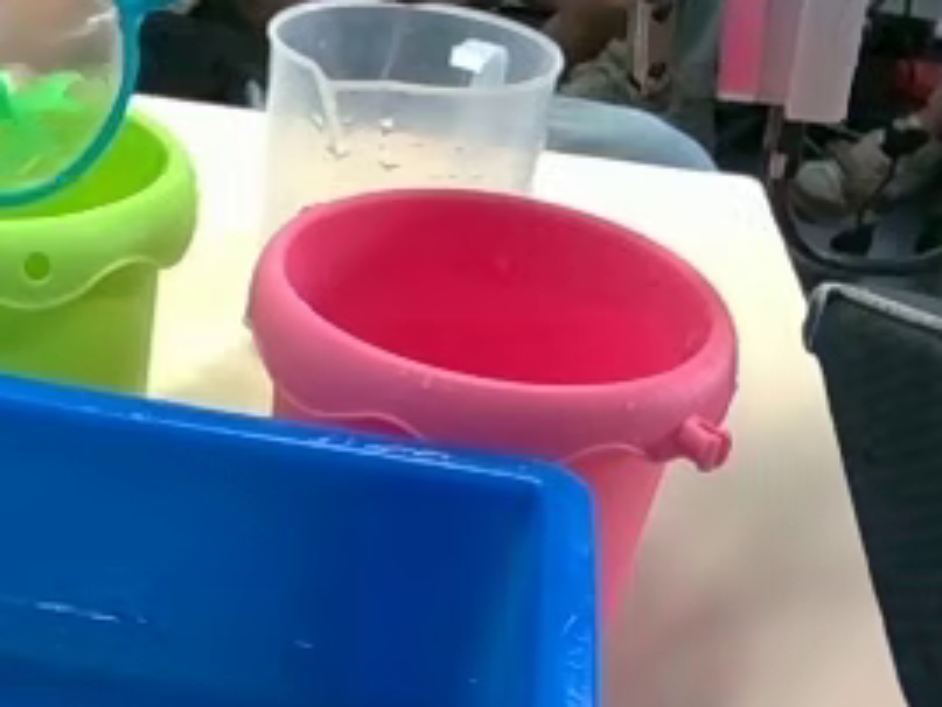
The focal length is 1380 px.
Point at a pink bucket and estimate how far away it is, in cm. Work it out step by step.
Pixel: (425, 313)
Edge pixels: (293, 224), (680, 457)
Size in pixels = sqrt((680 - 293)**2 + (457 - 224)**2) = 452 px
True size ~ 10.9 cm
Depth = focal length * true size / size in pixels = 1380 * 10.9 / 452 = 33.3 cm
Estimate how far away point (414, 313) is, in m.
0.363
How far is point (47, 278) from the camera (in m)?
0.320
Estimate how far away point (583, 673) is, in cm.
22.9
